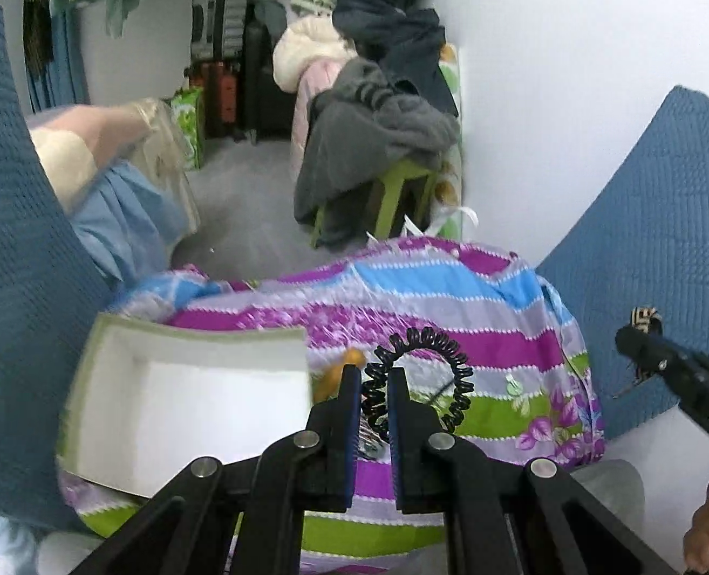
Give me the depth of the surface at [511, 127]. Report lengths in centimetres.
68.2 centimetres.
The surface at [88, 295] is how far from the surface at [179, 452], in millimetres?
238 millimetres.
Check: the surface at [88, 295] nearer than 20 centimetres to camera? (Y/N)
N.
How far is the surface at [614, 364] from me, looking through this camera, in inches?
15.2 inches.
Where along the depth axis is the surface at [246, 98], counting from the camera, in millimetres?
1328 millimetres.
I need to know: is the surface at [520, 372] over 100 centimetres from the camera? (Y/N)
N.
